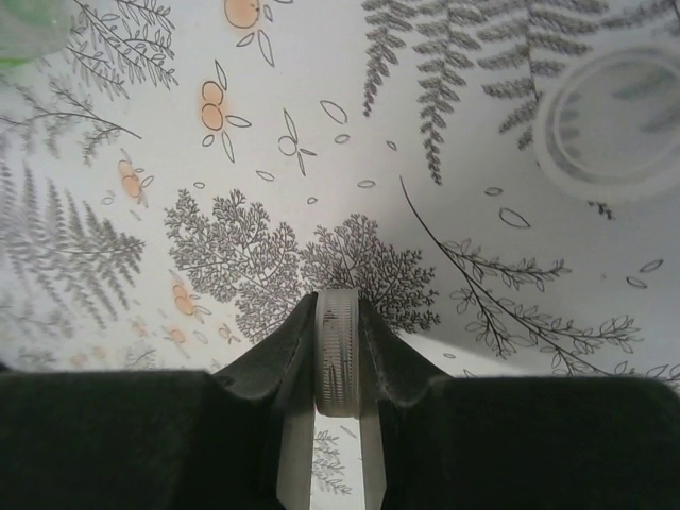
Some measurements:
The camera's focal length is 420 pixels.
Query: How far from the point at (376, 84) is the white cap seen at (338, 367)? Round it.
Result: Somewhere around 0.08 m.
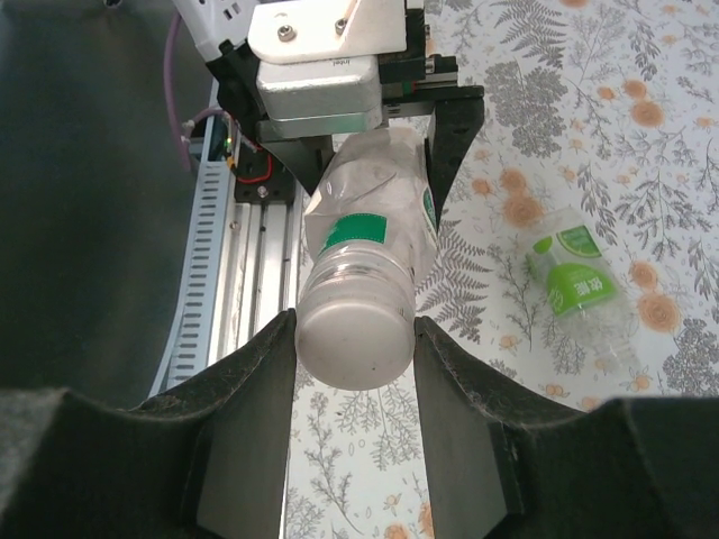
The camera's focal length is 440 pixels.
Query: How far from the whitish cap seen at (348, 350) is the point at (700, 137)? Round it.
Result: Somewhere around 0.60 m.
